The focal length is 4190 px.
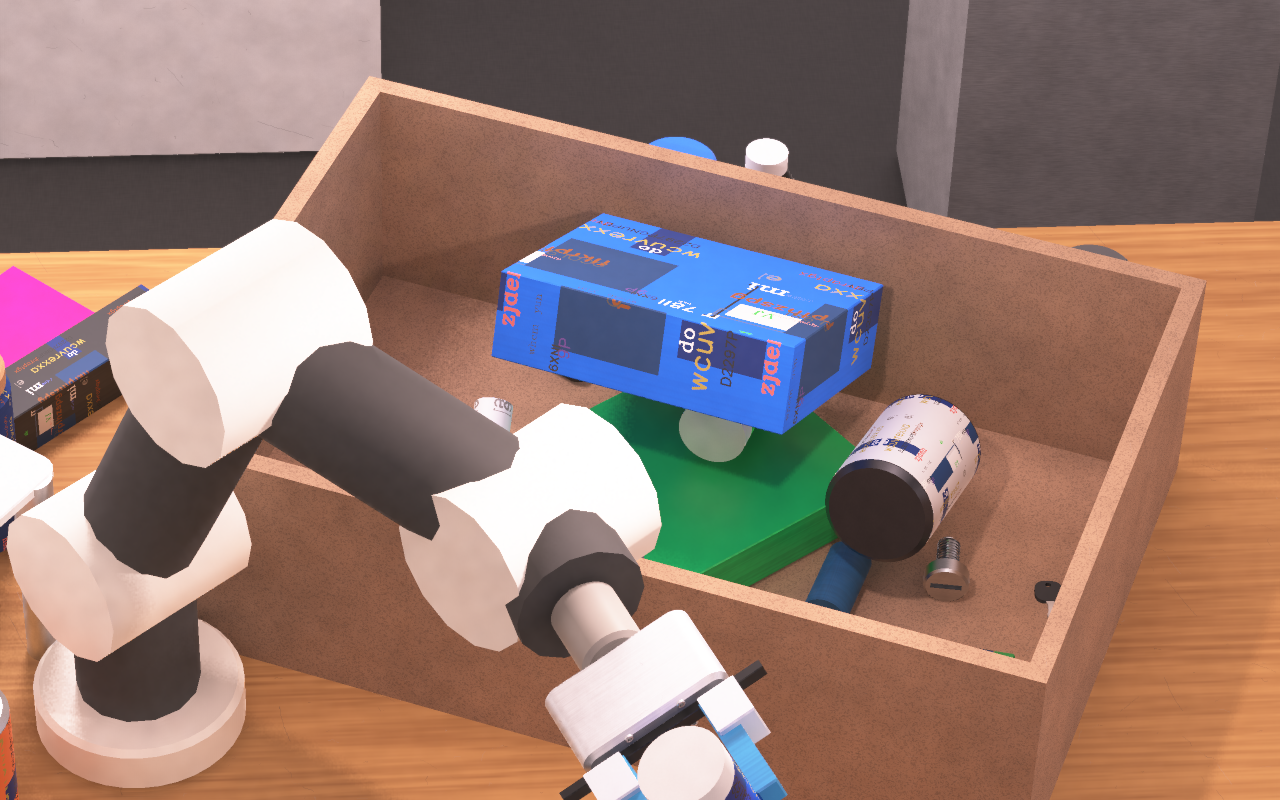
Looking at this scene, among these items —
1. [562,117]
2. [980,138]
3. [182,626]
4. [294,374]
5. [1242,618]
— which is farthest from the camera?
[562,117]

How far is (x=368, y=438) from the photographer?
234.9cm

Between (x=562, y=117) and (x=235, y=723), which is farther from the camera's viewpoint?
(x=562, y=117)

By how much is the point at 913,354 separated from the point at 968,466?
151 mm

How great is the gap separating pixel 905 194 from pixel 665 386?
5.360 ft

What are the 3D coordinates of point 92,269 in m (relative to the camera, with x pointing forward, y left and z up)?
(3.020, 0.395, 0.094)

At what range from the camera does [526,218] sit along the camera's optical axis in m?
2.937

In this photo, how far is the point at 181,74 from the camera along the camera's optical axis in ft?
13.947

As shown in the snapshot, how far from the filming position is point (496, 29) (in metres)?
4.500

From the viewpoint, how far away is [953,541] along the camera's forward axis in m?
2.800

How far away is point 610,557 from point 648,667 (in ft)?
0.252

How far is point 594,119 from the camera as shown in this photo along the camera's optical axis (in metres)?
4.389

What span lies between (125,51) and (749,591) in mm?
1836

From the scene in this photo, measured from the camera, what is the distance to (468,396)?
9.599 ft

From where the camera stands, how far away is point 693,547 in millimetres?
2759

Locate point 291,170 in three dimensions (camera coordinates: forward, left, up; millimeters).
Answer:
(4311, 358, 236)
